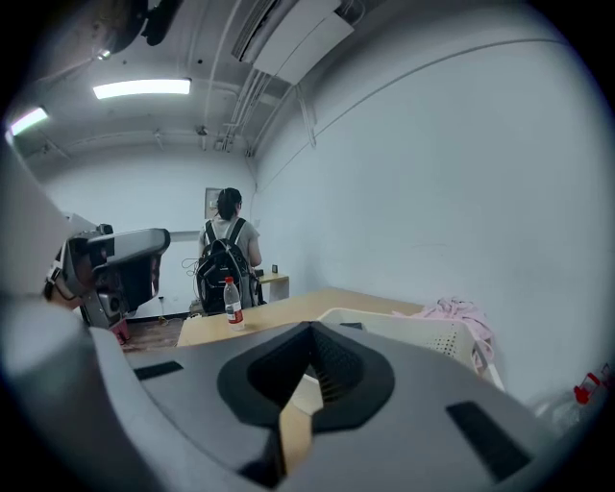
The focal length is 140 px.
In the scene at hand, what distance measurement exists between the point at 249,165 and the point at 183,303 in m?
2.858

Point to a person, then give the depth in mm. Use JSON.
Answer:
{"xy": [252, 244], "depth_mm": 1027}

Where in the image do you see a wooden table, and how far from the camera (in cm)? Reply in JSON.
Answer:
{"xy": [288, 309], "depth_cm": 75.2}

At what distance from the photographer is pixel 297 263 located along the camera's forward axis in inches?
64.89

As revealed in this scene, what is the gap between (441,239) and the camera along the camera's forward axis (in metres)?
0.575

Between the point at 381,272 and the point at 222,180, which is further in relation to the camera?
the point at 222,180

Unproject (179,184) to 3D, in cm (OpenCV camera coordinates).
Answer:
(-222.9, -106.3, 188.4)

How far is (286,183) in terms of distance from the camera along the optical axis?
5.679ft

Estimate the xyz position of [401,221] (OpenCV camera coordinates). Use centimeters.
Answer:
(51.9, -13.9, 73.9)

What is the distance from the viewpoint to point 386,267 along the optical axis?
829 mm

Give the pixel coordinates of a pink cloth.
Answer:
(459,311)

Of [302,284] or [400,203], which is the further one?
[302,284]

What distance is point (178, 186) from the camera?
1879mm

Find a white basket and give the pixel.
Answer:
[415,333]

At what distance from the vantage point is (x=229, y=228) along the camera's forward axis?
924 millimetres

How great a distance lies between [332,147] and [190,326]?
155.5 centimetres

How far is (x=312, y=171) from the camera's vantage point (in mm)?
1324

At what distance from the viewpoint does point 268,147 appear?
7.048 ft

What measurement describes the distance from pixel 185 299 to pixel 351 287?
2712mm

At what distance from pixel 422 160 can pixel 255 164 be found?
115.28 inches

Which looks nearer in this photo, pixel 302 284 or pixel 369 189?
pixel 369 189

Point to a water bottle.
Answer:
(232, 303)
